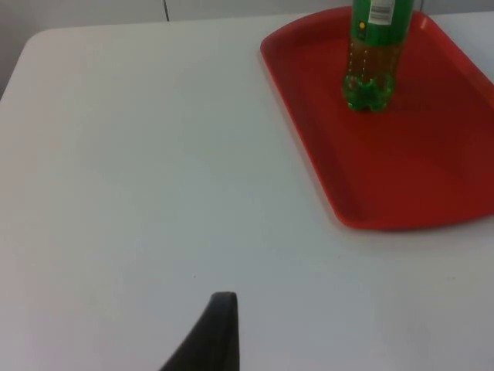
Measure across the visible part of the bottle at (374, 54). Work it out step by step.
Physical size ≈ 5.5 cm
Endpoints: (349, 51), (399, 57)
Size in pixels = √((399 − 349)² + (57 − 51)²) = 50 px
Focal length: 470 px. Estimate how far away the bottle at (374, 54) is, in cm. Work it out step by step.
Distance from the camera = focal length × physical size / size in pixels = 470 × 5.5 / 50 = 51.7 cm
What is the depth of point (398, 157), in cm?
53.5
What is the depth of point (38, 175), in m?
0.537
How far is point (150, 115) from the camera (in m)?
0.598
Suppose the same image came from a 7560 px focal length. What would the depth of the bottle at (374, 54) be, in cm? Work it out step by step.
Distance from the camera = focal length × physical size / size in pixels = 7560 × 5.5 / 50 = 831.6 cm
